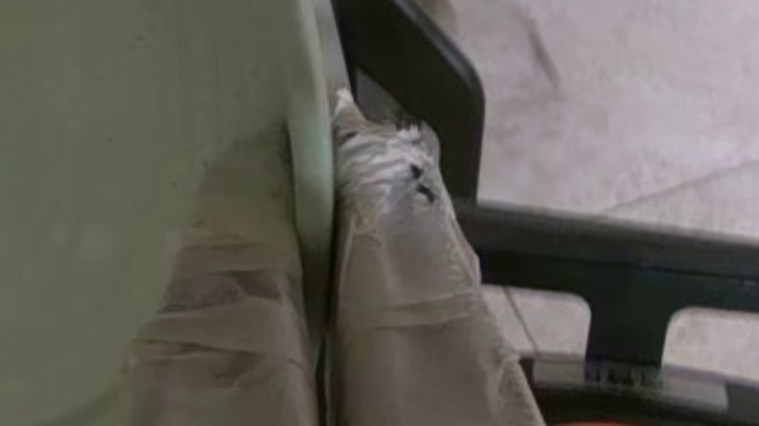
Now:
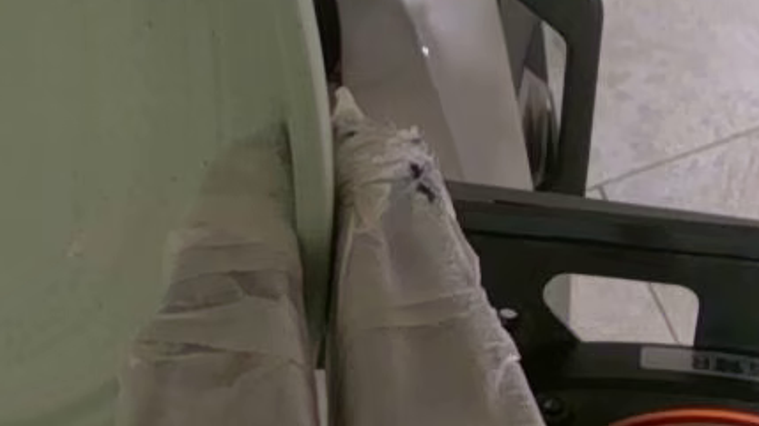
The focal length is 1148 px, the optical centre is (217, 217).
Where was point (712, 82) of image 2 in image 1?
[614, 139]
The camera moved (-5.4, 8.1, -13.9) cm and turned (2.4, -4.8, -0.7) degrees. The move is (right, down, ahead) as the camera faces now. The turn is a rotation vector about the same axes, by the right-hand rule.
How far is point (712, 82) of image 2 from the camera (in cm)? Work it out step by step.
Same point in image 1: (614, 139)
Lens distortion: small
Corrected for the turn = (614, 139) rotated by (-2.4, 4.8, 0.7) degrees = (725, 191)
Shift in y = 191 - 82 = 109 px
Pixels from centre = 191 - 217 = -26 px
Depth = (focal length * move down - pixels from centre * move ahead) / shift = (1148 * 8.1 - (-26) * (-13.9)) / 109 = (9298.8 - 361.4) / 109 = 8937.4 / 109 = 82.0 cm
